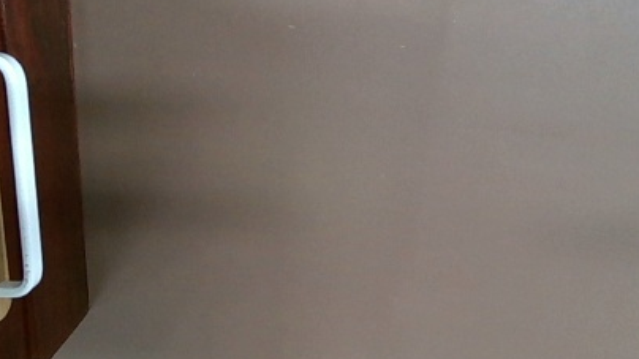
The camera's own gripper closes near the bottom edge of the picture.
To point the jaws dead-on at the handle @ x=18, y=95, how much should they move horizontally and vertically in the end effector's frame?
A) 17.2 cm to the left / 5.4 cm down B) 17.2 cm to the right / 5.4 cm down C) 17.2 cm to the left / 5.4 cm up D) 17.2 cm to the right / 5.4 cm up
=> C
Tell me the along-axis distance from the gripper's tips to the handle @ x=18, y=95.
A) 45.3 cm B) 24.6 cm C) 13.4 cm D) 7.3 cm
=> B
